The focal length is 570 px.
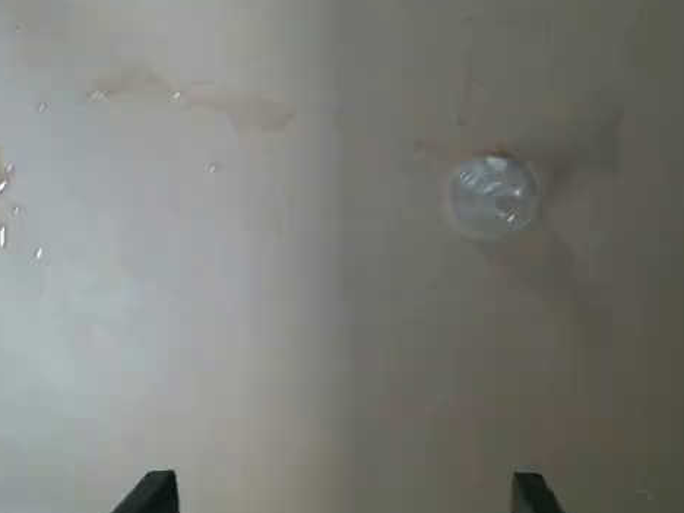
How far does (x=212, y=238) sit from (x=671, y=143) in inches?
19.06

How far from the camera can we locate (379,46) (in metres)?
0.569

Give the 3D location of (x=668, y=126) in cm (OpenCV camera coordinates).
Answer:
(33.0, -13.2, 55.3)

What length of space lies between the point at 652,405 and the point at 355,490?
0.347 metres

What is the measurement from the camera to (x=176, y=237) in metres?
0.617

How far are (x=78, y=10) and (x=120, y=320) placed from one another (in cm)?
32.0

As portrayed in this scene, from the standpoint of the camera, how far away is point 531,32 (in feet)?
1.814

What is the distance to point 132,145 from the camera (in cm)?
60.6

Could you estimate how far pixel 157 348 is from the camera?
25.09 inches

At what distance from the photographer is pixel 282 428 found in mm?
639

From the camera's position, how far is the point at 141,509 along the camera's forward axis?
0.119 m

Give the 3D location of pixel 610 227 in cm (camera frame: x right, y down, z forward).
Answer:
(28.0, -3.0, 57.3)

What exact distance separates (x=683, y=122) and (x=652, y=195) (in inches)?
3.04

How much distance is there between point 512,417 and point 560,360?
0.273 feet

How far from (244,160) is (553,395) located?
41.8 centimetres

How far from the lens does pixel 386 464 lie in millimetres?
634

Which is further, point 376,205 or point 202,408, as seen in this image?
point 202,408

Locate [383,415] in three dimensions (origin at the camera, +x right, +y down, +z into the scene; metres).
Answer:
(0.047, 0.179, 0.626)

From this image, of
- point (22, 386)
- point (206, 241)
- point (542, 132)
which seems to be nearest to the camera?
point (542, 132)

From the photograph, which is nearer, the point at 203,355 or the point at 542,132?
the point at 542,132

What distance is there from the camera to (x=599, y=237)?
0.575 meters

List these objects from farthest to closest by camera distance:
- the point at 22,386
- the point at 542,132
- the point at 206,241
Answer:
the point at 22,386
the point at 206,241
the point at 542,132

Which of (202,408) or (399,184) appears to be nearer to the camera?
(399,184)
